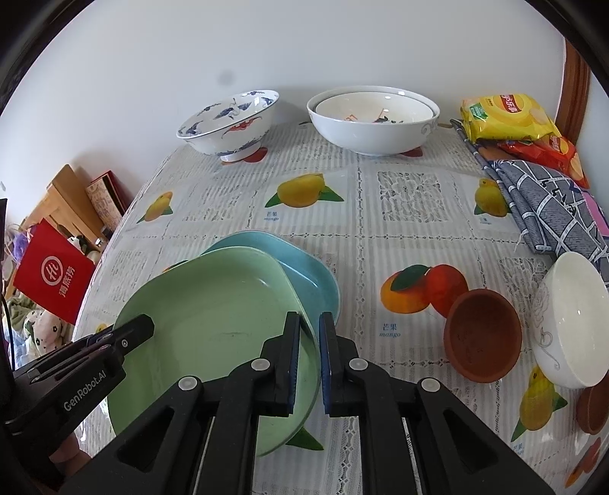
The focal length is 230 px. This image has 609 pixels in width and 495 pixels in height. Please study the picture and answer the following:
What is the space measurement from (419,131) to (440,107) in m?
0.23

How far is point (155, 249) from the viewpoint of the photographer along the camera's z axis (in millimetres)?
265

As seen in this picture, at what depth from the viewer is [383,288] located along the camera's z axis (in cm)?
19.1

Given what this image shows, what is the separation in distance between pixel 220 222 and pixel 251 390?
241 mm

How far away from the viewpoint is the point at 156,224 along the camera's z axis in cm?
29.7

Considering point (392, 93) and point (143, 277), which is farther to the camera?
point (392, 93)

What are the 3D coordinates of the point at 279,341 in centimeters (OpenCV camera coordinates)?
(-1.2, 3.5, 9.5)

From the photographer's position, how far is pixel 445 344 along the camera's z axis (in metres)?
0.13

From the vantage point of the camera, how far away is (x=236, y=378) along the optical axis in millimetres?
68

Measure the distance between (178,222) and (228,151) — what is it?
12.9cm

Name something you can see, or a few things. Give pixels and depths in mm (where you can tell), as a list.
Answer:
- small white bowl [571, 320]
- brown bowl [482, 339]: 139 mm
- blue plate [305, 267]: 190 mm

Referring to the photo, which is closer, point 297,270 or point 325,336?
point 325,336

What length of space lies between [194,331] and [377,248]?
172 mm

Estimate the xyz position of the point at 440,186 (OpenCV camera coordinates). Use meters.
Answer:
(0.161, -0.091, 0.246)

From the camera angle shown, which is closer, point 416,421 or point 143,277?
point 416,421

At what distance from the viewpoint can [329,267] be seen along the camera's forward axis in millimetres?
211

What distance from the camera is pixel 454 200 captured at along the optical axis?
0.23 m

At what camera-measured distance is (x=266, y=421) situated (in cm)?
11.2
